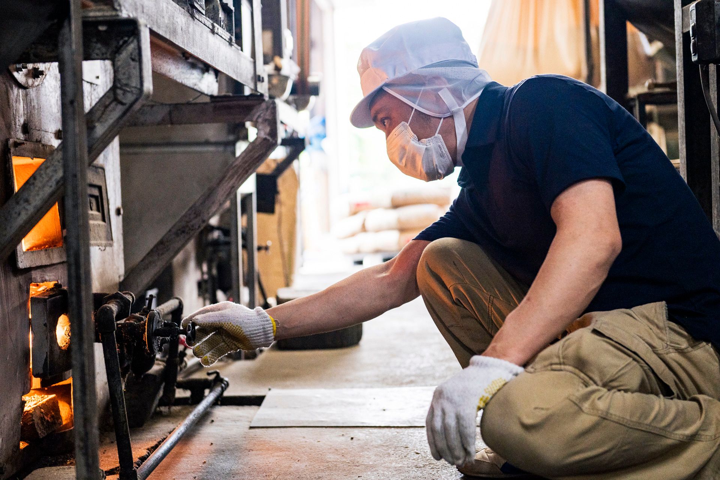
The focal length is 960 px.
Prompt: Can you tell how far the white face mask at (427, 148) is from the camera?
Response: 202.7 cm

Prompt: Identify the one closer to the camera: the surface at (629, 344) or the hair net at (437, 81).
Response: the surface at (629, 344)

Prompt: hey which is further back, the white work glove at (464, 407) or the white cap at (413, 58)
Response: the white cap

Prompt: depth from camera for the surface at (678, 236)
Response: 179.8 cm

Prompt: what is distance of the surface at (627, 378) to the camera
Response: 170.9 cm

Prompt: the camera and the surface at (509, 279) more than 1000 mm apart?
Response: yes

